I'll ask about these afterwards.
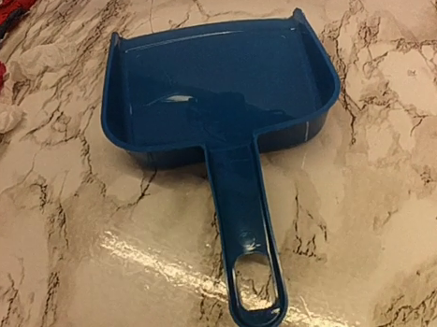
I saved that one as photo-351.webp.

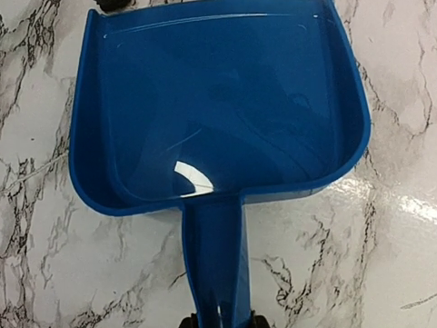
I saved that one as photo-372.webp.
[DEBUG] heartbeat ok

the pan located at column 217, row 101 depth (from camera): 0.14 metres
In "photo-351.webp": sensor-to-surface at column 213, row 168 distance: 0.13 metres
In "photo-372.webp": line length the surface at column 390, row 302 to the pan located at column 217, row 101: 0.14 metres
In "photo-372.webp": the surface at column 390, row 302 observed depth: 0.14 metres
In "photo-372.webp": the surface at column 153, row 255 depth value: 0.14 metres
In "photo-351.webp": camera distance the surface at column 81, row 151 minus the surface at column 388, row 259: 0.05 metres
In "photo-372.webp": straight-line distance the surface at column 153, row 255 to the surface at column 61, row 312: 0.07 metres
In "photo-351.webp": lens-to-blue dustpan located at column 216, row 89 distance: 0.17 metres
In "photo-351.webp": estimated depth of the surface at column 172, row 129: 0.16 metres
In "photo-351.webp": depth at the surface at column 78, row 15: 0.25 metres
